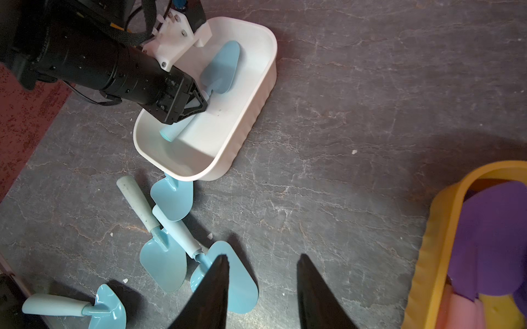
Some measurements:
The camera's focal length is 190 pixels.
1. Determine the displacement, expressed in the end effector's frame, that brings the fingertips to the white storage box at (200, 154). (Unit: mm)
Shift 106 millimeters to the left, 47 millimeters down and 230 millimeters forward.
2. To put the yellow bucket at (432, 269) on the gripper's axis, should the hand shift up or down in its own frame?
To aim directly at the yellow bucket at (432, 269), the end effector must shift, in its own frame, down.
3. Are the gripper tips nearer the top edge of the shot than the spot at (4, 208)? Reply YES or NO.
NO.
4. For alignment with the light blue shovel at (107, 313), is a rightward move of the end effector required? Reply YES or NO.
NO.
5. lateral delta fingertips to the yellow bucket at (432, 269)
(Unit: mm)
156 millimeters to the right, roughly.
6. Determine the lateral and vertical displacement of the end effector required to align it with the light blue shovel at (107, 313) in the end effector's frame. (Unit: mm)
The sideways and vertical offset from the gripper's axis to the light blue shovel at (107, 313) is 238 millimeters to the left and 237 millimeters down.
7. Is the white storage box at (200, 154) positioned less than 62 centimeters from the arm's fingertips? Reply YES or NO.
YES.
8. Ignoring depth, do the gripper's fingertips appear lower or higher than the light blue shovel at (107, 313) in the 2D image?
The gripper's fingertips are higher in the 2D image.
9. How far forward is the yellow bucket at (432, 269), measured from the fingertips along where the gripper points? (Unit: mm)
48 millimeters in the pointing direction.
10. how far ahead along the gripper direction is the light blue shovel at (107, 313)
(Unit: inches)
That'd be 3.6 inches.
